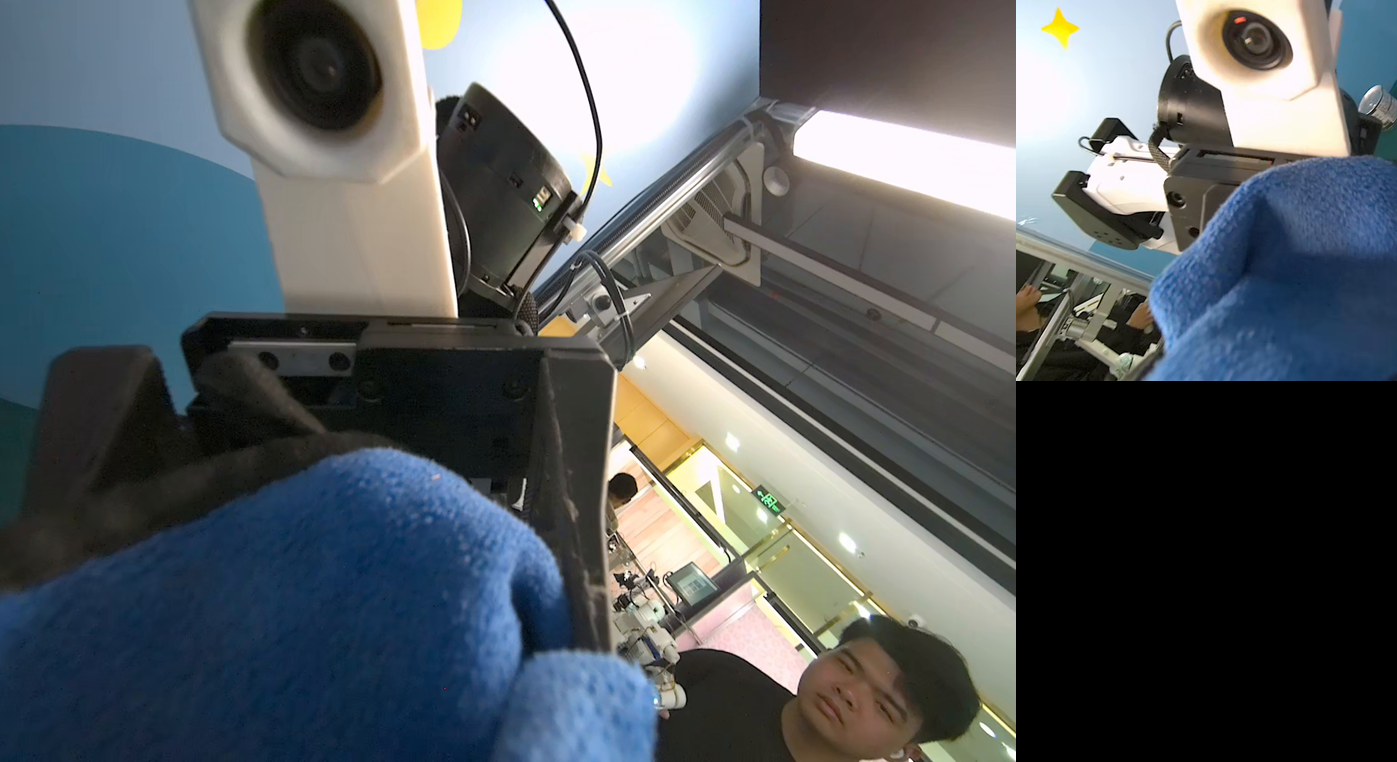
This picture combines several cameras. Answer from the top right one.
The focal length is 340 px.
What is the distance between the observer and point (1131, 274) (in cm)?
91.6

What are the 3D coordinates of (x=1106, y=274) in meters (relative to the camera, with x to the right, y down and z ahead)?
(-0.204, 0.175, 0.892)

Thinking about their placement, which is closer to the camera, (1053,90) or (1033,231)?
(1053,90)

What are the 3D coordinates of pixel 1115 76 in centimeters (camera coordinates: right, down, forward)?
(-16.4, -21.2, 77.4)

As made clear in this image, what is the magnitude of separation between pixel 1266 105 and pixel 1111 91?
700 mm

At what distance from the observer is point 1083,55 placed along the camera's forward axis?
769mm

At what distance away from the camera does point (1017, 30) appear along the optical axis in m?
0.76

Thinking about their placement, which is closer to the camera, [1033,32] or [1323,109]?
[1323,109]

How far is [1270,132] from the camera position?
0.449 feet

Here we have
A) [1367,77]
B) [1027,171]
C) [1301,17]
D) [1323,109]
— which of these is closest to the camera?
[1301,17]

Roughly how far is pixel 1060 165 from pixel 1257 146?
749mm

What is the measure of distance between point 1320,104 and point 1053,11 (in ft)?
2.47

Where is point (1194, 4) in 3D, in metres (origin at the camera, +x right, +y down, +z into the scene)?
(-0.002, -0.050, 0.104)

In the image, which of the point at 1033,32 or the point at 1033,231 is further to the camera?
the point at 1033,231

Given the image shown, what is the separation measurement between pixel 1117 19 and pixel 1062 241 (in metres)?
0.45

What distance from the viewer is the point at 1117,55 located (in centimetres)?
76.6

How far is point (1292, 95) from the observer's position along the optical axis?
11.6 centimetres

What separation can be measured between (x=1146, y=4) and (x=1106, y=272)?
21.37 inches

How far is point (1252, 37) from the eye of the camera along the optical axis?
0.11 meters

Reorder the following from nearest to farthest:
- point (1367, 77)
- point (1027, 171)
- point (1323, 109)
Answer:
point (1323, 109) → point (1367, 77) → point (1027, 171)

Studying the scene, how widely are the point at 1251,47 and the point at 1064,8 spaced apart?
73.9cm

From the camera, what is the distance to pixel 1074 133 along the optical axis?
0.81 meters

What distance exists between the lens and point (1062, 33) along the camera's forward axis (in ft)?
2.49
